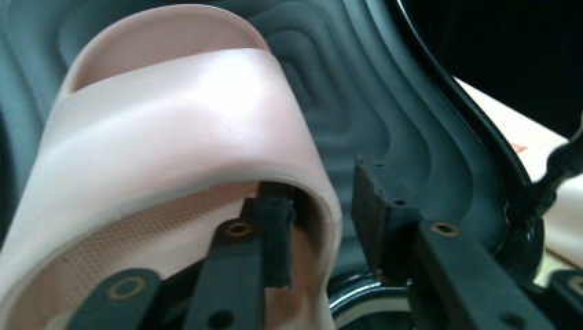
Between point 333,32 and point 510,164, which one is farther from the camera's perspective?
point 333,32

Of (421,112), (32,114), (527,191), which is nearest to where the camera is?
(32,114)

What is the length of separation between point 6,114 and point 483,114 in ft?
0.903

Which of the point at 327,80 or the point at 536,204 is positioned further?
the point at 327,80

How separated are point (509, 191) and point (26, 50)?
0.293 metres

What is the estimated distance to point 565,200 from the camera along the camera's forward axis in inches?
9.37

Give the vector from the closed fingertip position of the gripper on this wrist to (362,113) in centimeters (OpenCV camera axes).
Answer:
(4.0, -4.4, 9.7)

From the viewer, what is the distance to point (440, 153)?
0.655ft

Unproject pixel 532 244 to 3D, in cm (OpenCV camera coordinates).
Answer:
(14.0, 4.6, 17.2)

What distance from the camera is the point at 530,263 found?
0.170m

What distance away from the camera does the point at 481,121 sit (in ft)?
0.645

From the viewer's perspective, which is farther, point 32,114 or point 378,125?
point 378,125

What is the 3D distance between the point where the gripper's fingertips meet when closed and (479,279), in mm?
66

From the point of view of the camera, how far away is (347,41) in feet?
0.736

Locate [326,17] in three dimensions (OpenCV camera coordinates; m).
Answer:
(0.026, -0.112, 0.225)

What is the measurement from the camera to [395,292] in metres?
0.144

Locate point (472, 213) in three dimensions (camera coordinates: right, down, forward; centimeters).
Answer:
(11.4, 3.1, 18.8)

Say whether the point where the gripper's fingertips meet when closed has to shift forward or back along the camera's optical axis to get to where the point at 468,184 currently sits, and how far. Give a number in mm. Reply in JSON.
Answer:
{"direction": "forward", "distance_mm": 79}

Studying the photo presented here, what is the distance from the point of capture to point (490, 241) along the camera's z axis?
0.601ft

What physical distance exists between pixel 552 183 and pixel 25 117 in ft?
0.915

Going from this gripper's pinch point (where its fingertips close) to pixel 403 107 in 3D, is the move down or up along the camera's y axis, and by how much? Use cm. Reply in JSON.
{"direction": "up", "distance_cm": 4.8}

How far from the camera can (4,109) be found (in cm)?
14.9

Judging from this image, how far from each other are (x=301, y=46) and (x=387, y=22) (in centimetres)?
7.0

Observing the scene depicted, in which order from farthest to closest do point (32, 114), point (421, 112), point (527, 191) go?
1. point (421, 112)
2. point (527, 191)
3. point (32, 114)

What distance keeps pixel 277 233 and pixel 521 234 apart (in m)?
0.175

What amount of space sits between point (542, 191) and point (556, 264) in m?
0.150

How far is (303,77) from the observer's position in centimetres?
21.6
